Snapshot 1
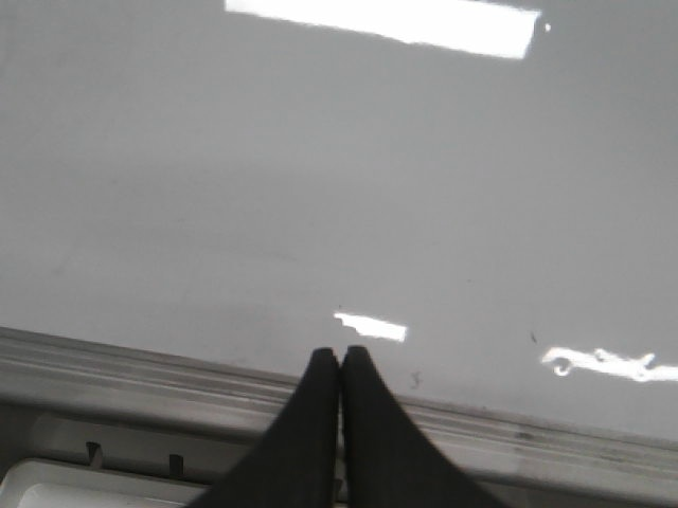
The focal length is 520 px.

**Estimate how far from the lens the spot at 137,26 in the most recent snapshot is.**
approximately 6.3 inches

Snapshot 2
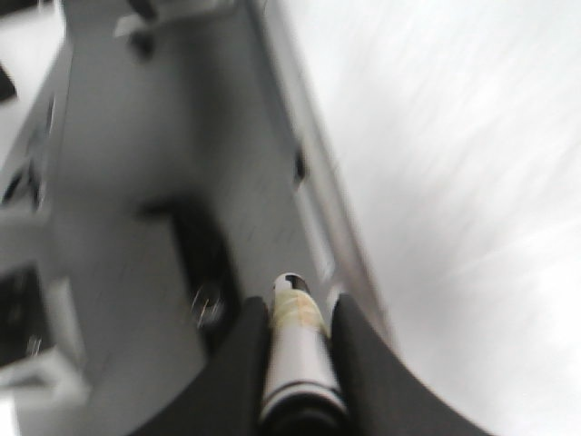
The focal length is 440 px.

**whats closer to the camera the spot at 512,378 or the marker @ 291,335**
the marker @ 291,335

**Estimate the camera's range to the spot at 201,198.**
approximately 40.2 inches

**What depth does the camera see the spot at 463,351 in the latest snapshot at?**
approximately 9.8 inches

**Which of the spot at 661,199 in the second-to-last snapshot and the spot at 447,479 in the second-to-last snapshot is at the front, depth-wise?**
the spot at 447,479 in the second-to-last snapshot

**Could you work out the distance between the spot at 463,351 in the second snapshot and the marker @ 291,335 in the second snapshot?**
approximately 7.6 inches

